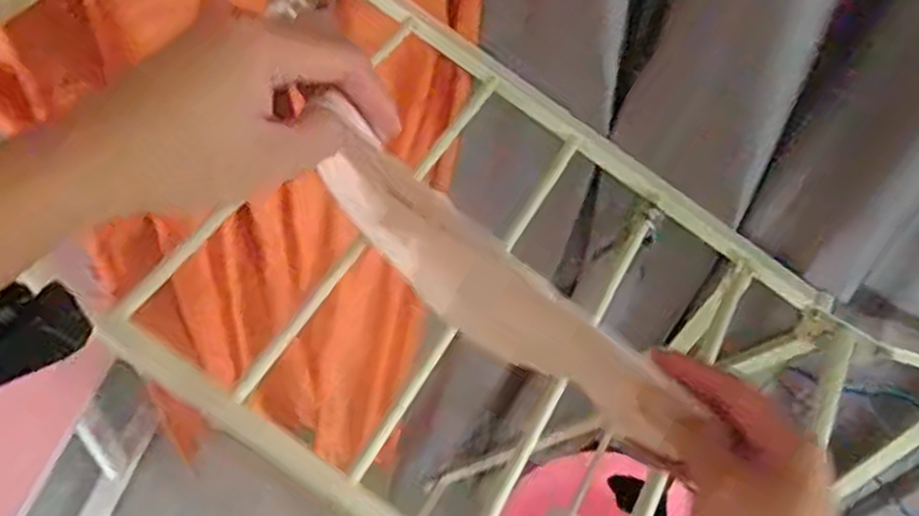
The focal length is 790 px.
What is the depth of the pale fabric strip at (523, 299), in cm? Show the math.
Edges: (327, 159), (676, 457)
Actual span: about 26.5 cm
Span in the image = sqrt((676 - 327)^2 + (457 - 159)^2) = 459 px
Distance = focal length * actual span / span in the image = 790 * 26.5 / 459 = 45.6 cm
